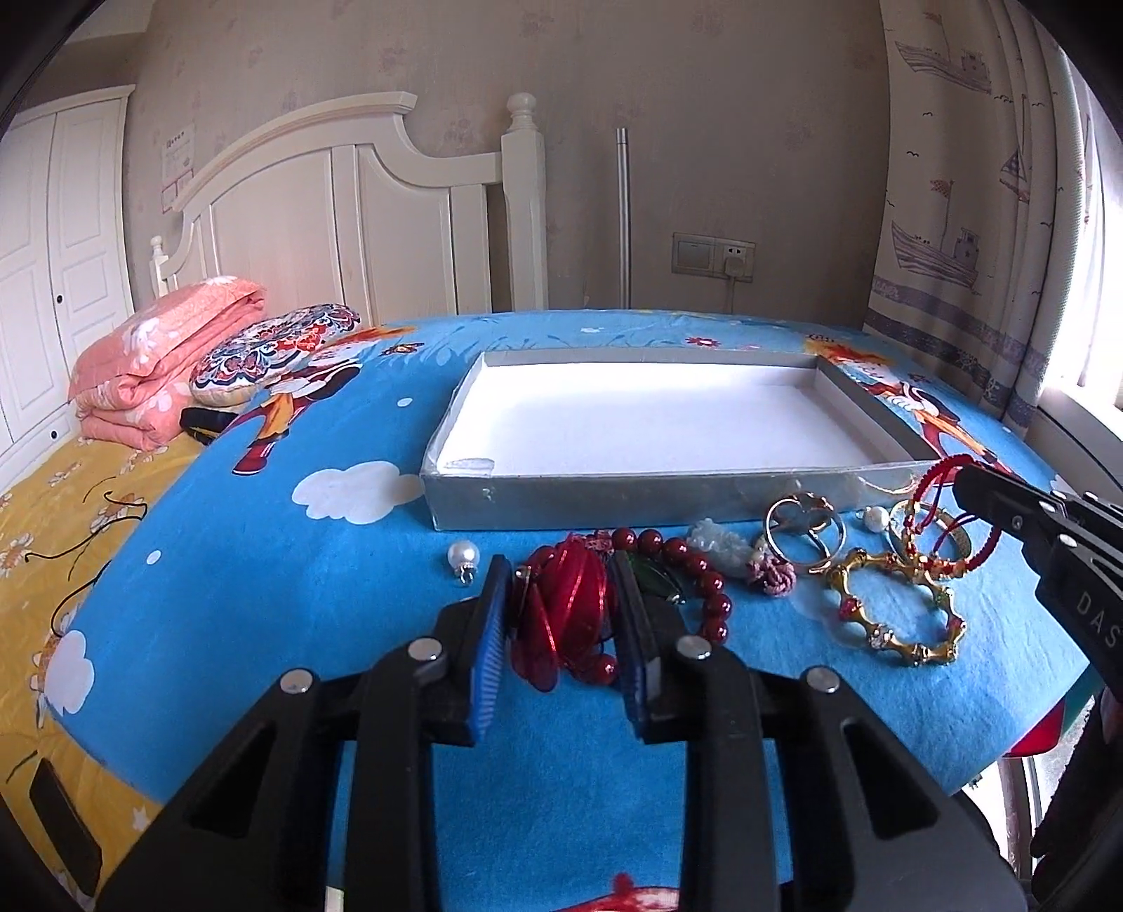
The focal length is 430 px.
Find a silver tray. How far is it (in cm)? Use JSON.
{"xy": [632, 492], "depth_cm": 18.8}
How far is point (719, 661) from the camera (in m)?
0.073
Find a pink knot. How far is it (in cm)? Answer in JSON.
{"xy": [773, 578], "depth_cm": 15.5}
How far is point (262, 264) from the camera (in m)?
0.921
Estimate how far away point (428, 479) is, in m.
0.185
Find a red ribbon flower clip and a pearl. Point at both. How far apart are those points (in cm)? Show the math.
Red ribbon flower clip: at (561, 609), depth ≈ 9.6 cm
Pearl: at (462, 553), depth ≈ 17.6 cm
Offset in the image plane ≈ 4.2 cm
Depth offset = 17.6 − 9.6 = 8.0 cm
Total distance = √(offset in the image plane² + depth offset²) = √(4.2² + 8.0²) = 9.0 cm
